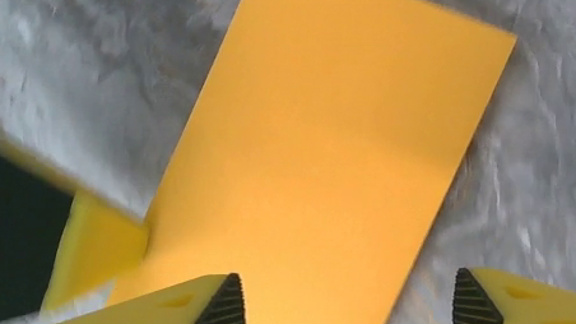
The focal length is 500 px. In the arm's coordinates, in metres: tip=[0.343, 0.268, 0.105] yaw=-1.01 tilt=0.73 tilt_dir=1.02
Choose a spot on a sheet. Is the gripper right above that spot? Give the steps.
Sheet: at (330, 183)
Where the gripper would land: (442, 252)
Error right in the image: about -0.036 m
Error up in the image: about 0.025 m
Image right, in the arm's axes = (cos(yaw), sin(yaw)) = (cos(-1.01), sin(-1.01)) = (0.532, -0.847)
Image up, in the arm's axes = (-sin(yaw), cos(yaw)) = (0.847, 0.532)
Move = error right * image right + error up * image up = -0.036 * (0.532, -0.847) + 0.025 * (0.847, 0.532) = (0.002, 0.044) m
Target = tip + move = (0.343, 0.268) + (0.002, 0.044) = (0.345, 0.312) m
Length of the move = sqrt(0.002^2 + 0.044^2) = 0.044 m
Lined up (within 0.02 m)? 0.044 >= 0.02, so no
